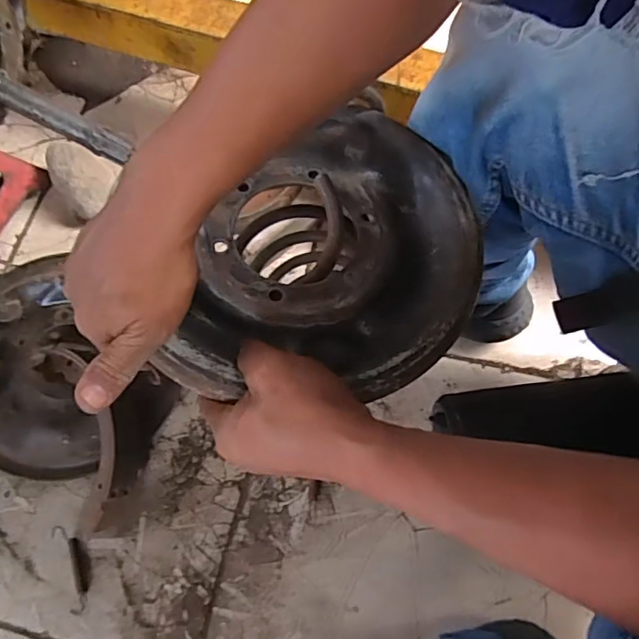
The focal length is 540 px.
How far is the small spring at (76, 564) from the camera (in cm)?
59.5
